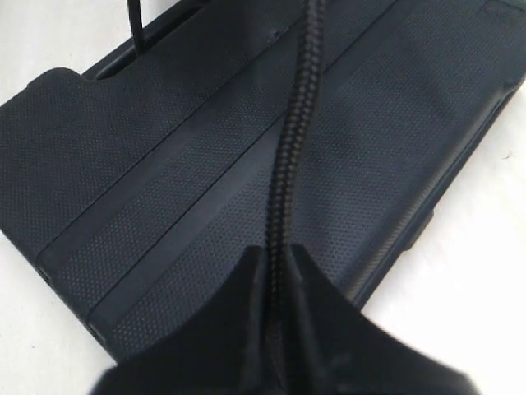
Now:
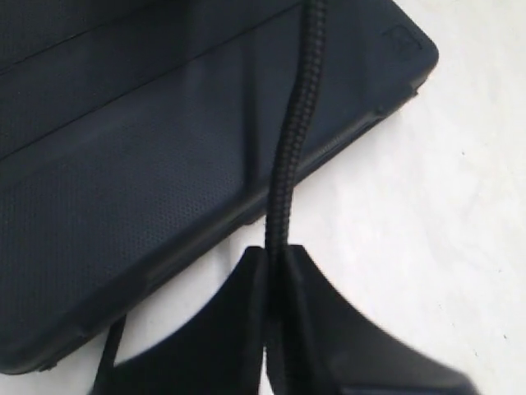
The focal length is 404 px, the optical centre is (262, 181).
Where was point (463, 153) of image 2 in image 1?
out of view
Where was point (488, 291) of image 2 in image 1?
out of view
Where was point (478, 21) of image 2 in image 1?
out of view
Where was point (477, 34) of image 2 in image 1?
out of view
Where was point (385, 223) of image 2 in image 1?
out of view
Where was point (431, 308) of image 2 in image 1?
out of view
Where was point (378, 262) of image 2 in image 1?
out of view
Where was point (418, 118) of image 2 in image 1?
out of view
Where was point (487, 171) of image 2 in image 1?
out of view
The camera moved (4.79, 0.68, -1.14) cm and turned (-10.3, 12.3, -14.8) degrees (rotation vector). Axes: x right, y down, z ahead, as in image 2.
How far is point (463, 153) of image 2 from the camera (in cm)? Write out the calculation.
In image 1: out of view, so can't triangulate
Depth ~ 28.3 cm
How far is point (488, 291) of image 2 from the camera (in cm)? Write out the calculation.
In image 1: out of view, so can't triangulate
Depth ~ 25.2 cm
